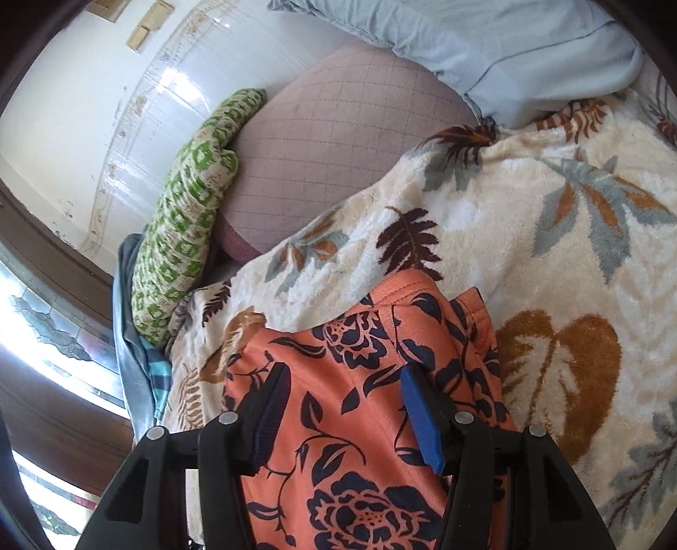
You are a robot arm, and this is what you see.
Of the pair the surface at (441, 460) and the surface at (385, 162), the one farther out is the surface at (385, 162).
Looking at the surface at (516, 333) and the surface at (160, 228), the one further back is the surface at (160, 228).
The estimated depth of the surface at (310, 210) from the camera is 40.1 cm.
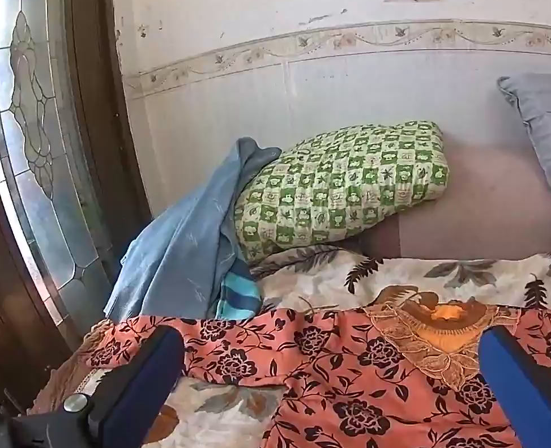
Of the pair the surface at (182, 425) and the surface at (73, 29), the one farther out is the surface at (73, 29).
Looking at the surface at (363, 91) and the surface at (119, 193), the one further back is the surface at (119, 193).
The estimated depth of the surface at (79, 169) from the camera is 101.7 cm.
